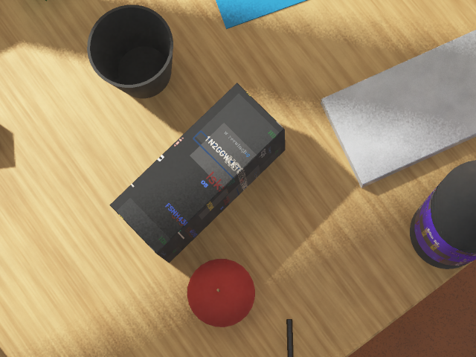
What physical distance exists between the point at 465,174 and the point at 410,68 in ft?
0.797

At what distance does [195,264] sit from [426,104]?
293 mm

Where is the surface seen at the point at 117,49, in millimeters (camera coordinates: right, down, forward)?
(-129, -138, 999)

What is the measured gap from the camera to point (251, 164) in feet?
2.989

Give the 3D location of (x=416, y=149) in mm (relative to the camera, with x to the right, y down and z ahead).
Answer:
(185, -30, 964)

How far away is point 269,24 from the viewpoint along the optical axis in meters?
1.020

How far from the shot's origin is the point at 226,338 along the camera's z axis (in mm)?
960

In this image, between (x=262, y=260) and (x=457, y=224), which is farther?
(x=262, y=260)

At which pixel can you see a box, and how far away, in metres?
[201,173], 0.896 metres

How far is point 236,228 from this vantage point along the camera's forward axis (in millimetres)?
980

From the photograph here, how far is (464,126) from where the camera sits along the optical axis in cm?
96.5

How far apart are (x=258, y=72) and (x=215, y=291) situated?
0.251 meters

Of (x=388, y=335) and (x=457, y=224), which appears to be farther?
(x=388, y=335)

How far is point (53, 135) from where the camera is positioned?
101.1cm

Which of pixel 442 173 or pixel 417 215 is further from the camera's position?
pixel 442 173

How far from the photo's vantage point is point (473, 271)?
1.639 meters

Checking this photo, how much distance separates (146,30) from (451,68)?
0.323 metres

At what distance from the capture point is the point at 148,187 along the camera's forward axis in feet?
2.940
